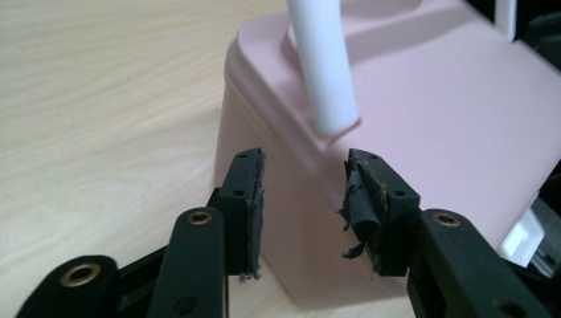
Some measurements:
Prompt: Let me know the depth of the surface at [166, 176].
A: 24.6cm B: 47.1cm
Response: A

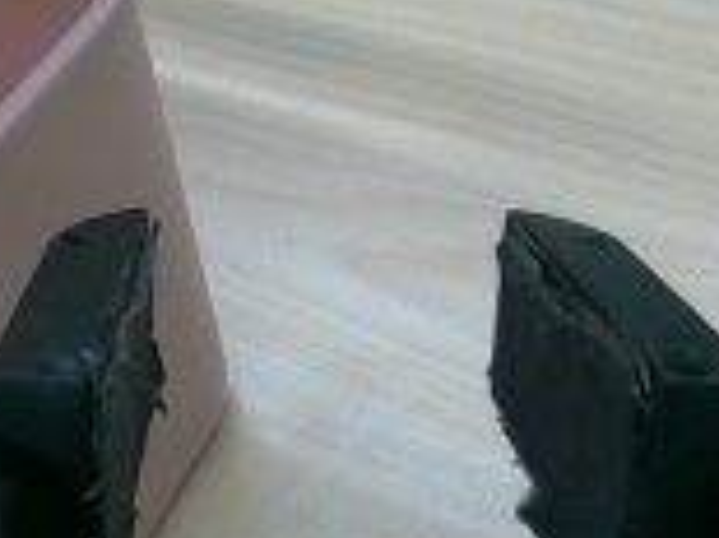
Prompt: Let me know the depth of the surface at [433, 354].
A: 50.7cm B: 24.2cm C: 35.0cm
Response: B

